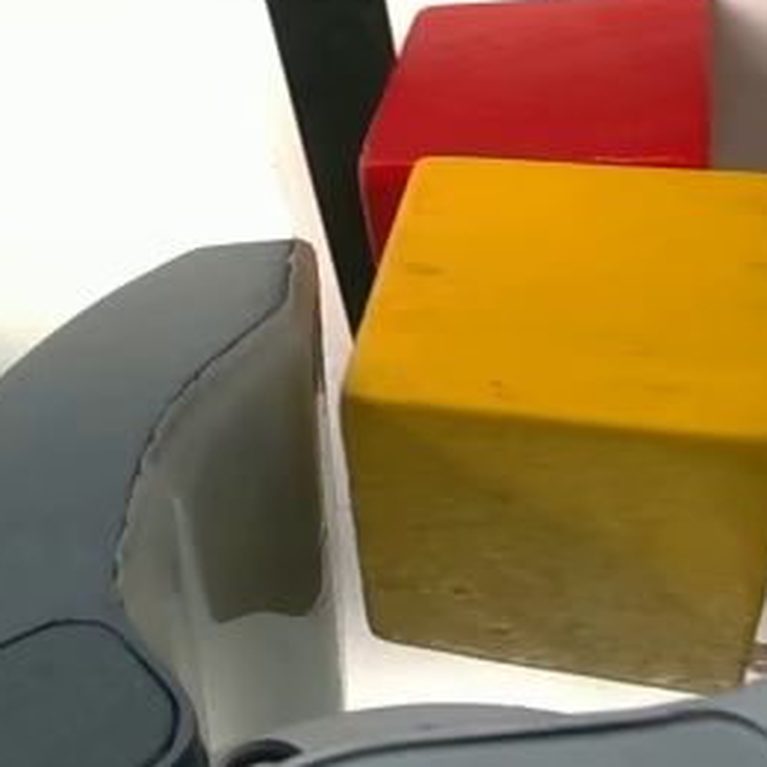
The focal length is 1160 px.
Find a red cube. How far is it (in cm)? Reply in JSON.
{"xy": [538, 78], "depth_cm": 14.4}
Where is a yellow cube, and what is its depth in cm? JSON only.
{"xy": [579, 373], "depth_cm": 10.0}
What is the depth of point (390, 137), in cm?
14.1
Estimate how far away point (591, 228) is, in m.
0.112
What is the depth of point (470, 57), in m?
0.151
